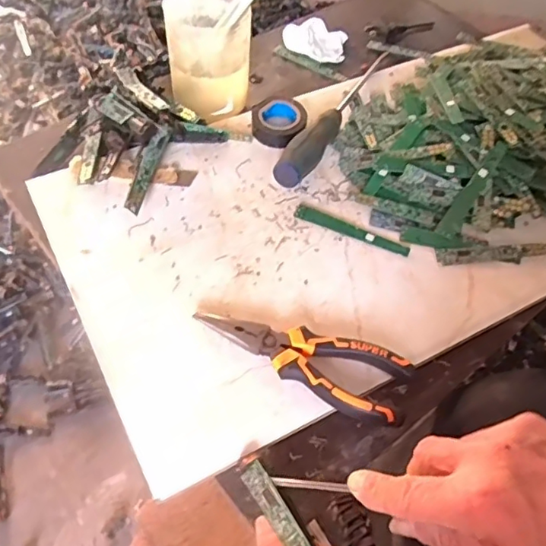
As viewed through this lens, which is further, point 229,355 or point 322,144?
point 322,144

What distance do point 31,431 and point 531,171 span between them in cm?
71.0

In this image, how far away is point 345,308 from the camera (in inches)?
16.48

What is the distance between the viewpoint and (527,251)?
452 millimetres

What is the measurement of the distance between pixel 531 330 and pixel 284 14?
847 millimetres

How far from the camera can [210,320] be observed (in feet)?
1.29

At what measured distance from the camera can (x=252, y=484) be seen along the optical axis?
1.102 feet

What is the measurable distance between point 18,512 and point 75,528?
76mm

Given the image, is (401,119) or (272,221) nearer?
(272,221)

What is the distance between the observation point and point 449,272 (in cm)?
44.2

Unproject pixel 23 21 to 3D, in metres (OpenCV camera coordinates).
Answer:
(-0.523, -0.527, 1.157)

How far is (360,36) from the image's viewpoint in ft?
2.00

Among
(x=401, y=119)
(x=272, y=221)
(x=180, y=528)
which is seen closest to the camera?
(x=272, y=221)

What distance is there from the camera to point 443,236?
0.45m

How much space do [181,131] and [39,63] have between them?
0.81 metres

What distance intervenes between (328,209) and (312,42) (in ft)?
0.74

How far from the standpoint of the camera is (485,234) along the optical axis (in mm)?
461

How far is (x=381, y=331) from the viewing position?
1.346 feet

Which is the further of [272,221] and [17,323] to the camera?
[17,323]

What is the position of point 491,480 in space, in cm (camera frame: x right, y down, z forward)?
(10.2, 9.7, 25.7)

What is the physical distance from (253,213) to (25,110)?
83.4 centimetres

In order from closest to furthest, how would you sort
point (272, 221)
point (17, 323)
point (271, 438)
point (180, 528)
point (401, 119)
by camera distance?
point (271, 438), point (272, 221), point (401, 119), point (180, 528), point (17, 323)

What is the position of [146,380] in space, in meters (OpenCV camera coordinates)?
(-0.085, 0.073, 0.373)
